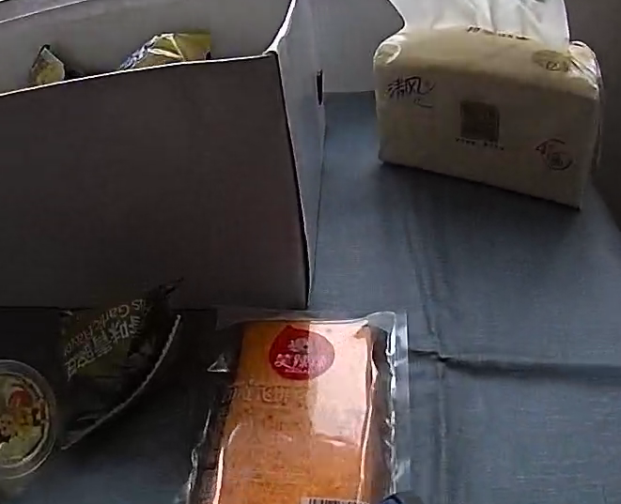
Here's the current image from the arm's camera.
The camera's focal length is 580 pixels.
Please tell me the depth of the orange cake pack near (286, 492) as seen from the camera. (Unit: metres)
0.177 metres

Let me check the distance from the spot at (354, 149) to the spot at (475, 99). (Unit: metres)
0.103 metres

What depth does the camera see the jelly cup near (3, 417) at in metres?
0.191 metres

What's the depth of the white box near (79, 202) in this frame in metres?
0.235 metres

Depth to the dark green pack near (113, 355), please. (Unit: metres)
0.206 metres

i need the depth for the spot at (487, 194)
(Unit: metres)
0.340 metres

